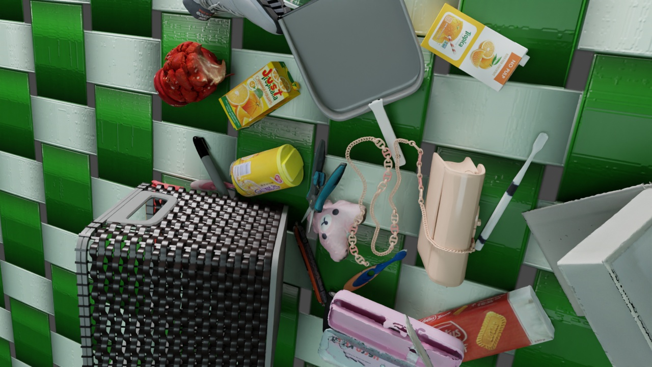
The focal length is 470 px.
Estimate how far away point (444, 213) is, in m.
0.570
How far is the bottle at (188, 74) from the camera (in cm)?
75.6
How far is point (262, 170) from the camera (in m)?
0.719
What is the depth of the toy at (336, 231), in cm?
73.6
